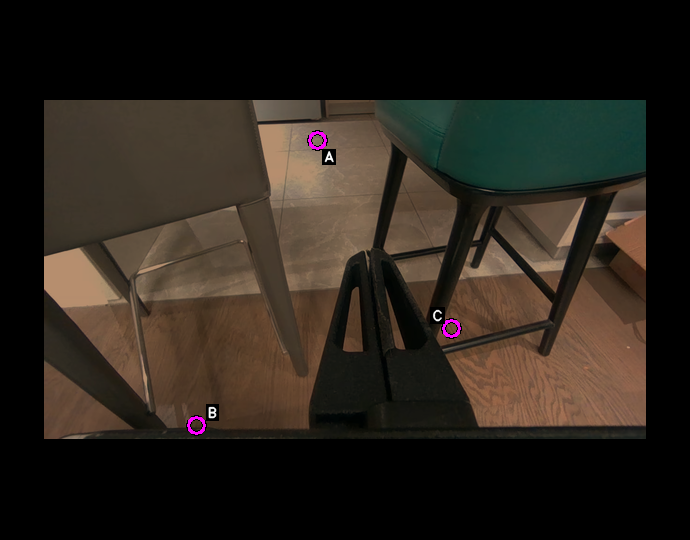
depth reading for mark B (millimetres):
695
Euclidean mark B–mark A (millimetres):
1673
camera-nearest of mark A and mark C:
mark C
